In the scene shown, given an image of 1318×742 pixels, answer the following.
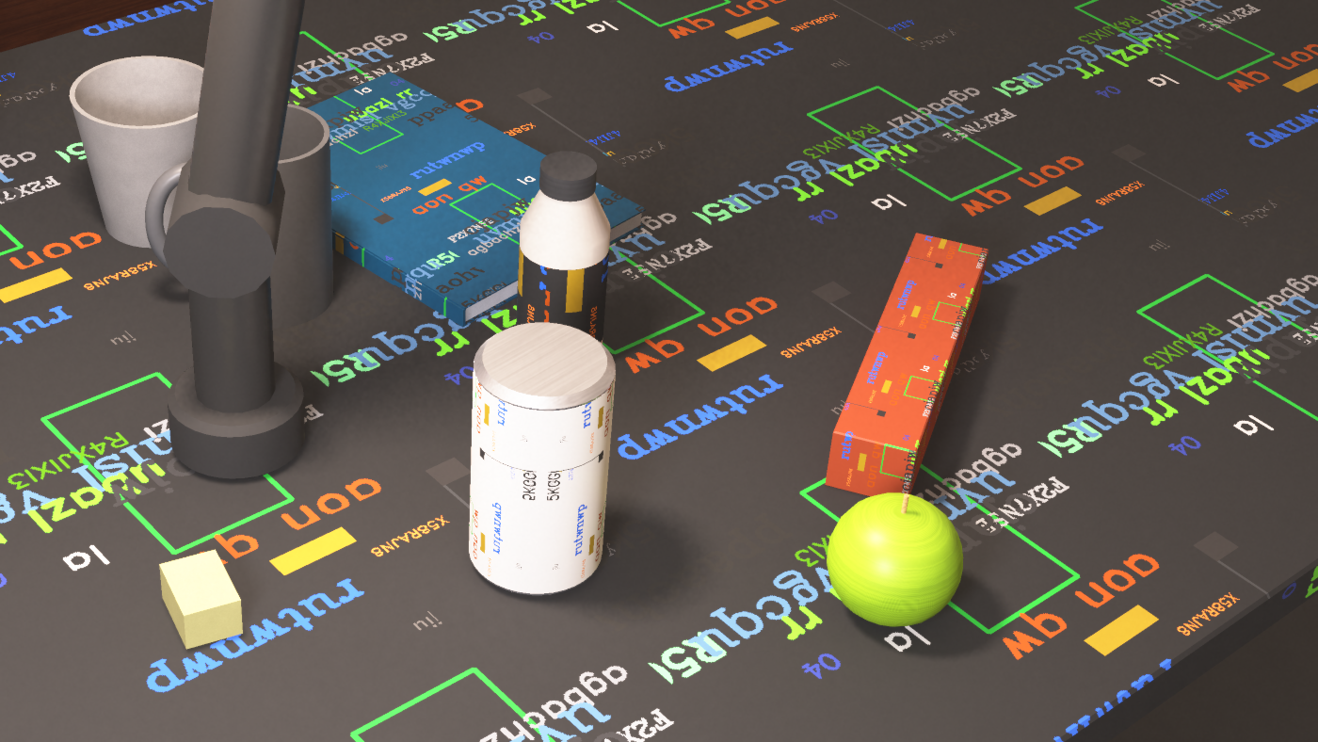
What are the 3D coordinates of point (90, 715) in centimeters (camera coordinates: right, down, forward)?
(-25.4, 15.4, 95.0)

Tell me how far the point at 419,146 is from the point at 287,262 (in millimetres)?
194

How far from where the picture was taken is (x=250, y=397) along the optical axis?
1.072m

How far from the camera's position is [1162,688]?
40.73 inches

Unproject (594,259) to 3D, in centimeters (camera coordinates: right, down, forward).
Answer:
(-3.4, -6.0, 113.4)

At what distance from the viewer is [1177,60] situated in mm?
1535

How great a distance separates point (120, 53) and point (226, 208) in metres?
0.489

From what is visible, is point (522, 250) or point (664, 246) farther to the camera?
point (664, 246)

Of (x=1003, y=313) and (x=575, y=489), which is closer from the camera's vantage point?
(x=575, y=489)

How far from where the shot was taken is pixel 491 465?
0.990 meters

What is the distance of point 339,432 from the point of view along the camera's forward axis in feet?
3.686

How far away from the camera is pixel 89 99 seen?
123.6 cm

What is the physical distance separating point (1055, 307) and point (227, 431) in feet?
1.645

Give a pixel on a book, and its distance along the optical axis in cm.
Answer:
[436, 196], 129.3 cm

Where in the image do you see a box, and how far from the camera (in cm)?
[907,369], 114.4 cm

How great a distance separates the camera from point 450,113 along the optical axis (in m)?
1.374

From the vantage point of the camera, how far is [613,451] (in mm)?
1127

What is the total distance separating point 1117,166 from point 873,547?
0.505 metres
